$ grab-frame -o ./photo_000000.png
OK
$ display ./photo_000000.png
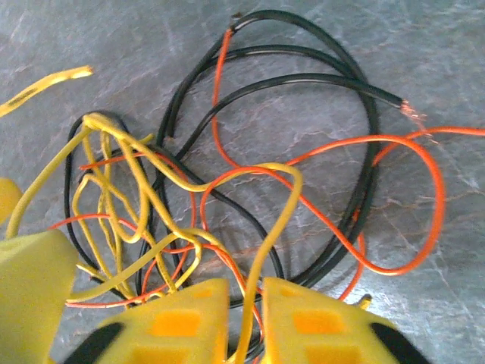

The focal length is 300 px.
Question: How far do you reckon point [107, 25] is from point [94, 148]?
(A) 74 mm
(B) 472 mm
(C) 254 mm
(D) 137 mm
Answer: (A)

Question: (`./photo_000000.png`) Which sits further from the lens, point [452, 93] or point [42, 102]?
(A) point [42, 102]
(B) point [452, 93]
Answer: (A)

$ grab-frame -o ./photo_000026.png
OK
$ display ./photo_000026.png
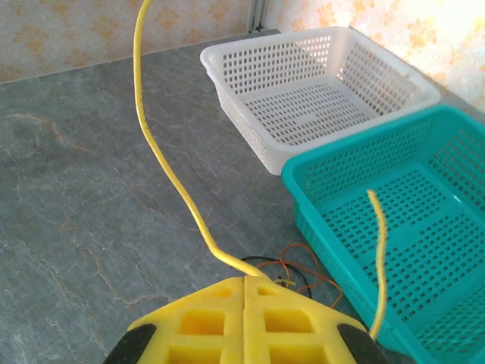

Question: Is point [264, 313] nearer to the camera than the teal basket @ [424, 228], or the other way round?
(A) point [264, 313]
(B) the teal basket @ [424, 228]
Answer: (A)

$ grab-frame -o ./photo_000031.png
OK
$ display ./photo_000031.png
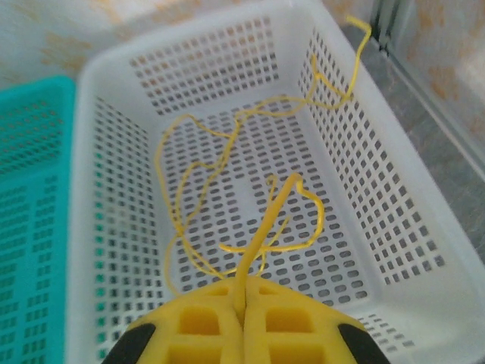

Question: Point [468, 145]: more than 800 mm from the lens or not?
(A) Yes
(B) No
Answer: (B)

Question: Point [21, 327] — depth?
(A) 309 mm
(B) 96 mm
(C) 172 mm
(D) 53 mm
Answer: (A)

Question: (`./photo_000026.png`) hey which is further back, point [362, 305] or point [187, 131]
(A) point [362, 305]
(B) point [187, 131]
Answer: (B)

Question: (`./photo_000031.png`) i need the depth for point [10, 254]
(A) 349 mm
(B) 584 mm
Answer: (A)

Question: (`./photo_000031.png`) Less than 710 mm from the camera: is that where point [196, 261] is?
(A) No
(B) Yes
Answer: (B)

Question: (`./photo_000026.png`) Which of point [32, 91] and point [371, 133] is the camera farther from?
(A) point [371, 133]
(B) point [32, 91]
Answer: (B)

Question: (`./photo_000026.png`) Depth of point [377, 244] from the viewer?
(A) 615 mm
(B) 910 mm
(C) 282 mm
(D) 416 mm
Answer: (D)

